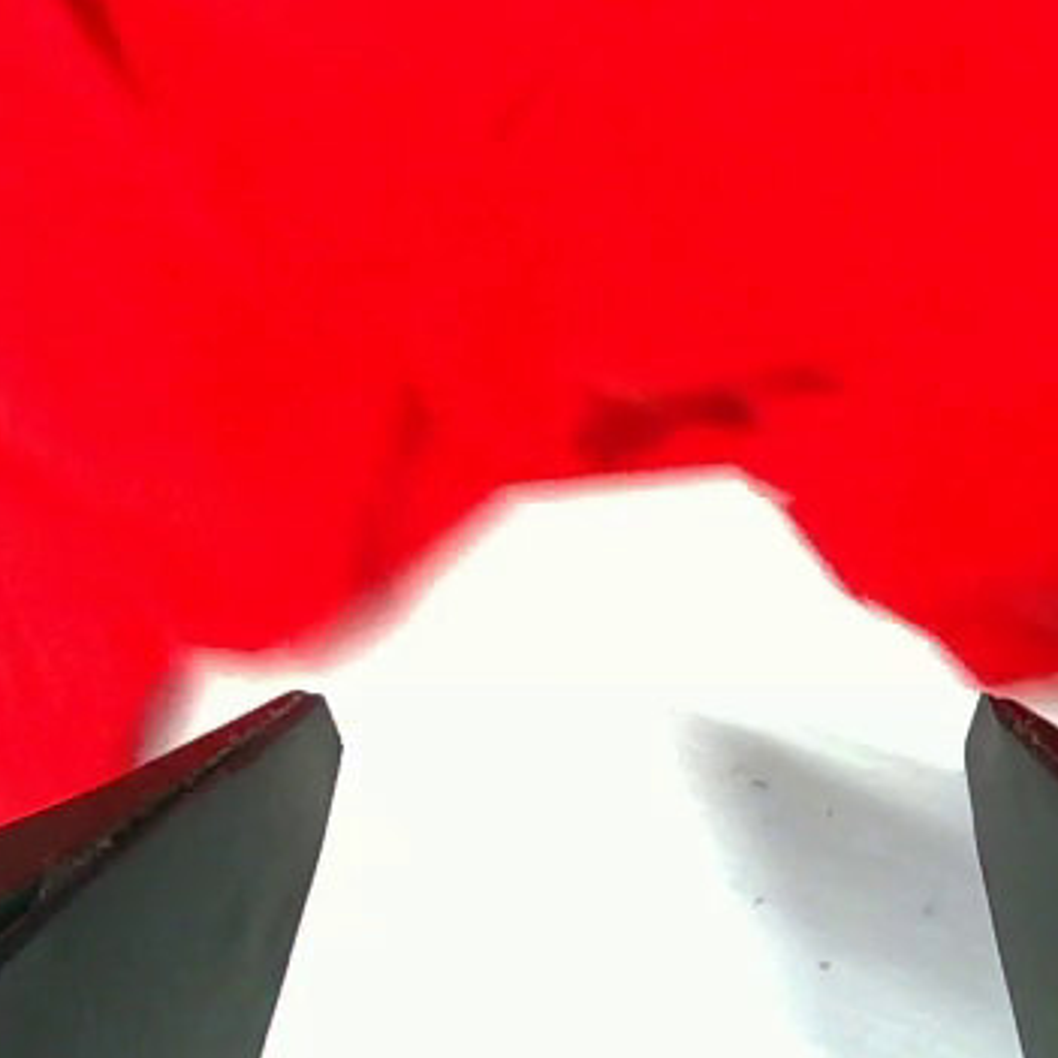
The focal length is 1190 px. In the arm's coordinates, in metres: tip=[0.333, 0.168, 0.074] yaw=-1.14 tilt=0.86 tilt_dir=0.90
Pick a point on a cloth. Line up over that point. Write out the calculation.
Cloth: at (227, 215)
Where the gripper would land: (835, 644)
Offset right in the image: about -0.136 m
Offset up in the image: about 0.081 m
Image right, in the arm's axes = (cos(yaw), sin(yaw)) = (cos(-1.14), sin(-1.14)) = (0.418, -0.909)
Image up, in the arm's axes = (-sin(yaw), cos(yaw)) = (0.909, 0.418)
Move = offset right * image right + offset up * image up = -0.136 * (0.418, -0.909) + 0.081 * (0.909, 0.418) = (0.017, 0.157) m
New position = tip + move = (0.333, 0.168) + (0.017, 0.157) = (0.350, 0.325) m
Length of the move = sqrt(0.017^2 + 0.157^2) = 0.158 m
Lined up already (within 0.02 m)? 0.158 >= 0.02, so no
